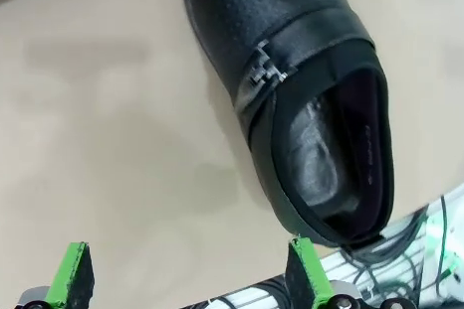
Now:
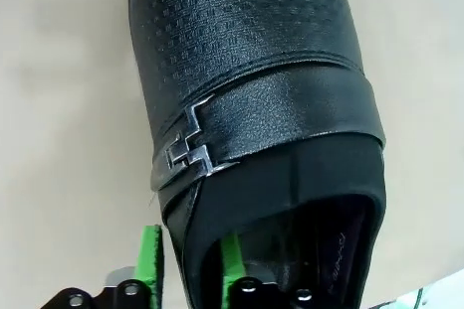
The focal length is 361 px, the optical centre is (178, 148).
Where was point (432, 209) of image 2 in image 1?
[430, 123]
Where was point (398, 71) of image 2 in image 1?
[376, 19]
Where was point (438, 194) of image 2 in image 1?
[432, 110]
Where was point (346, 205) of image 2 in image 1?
[362, 97]
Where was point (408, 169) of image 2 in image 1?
[403, 92]
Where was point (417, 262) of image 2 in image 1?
[431, 171]
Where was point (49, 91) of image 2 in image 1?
[133, 74]
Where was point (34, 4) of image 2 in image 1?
[112, 11]
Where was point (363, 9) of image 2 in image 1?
out of view
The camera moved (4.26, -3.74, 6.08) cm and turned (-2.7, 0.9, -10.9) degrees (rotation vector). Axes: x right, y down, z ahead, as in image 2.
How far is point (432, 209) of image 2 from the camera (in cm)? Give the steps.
Same point in image 1: (430, 123)
Lens distortion: too large to triangulate
Depth by eye: about 21.6 cm
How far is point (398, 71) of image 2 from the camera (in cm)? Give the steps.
Same point in image 1: (376, 19)
Lens distortion: too large to triangulate
Depth by eye: about 18.1 cm
